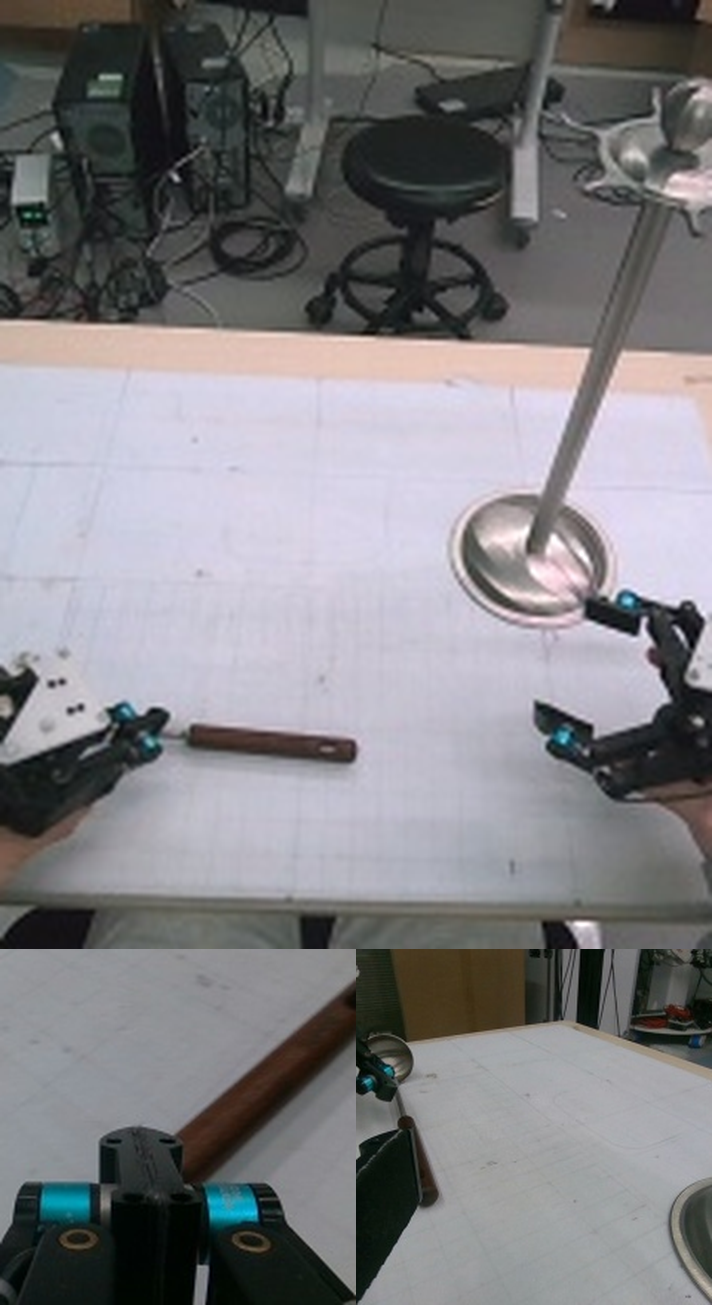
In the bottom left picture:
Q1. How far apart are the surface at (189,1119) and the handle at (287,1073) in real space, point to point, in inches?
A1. Just about 1.5 in.

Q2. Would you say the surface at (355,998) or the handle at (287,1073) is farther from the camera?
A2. The farther one is the surface at (355,998).

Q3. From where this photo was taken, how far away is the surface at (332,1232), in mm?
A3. Estimated at 146 mm.

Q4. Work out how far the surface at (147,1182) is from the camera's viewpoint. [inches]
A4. Its depth is about 3.2 in.

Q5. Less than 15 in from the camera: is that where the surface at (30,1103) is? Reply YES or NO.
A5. YES

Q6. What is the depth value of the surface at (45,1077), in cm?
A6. I'd estimate 17.0 cm.

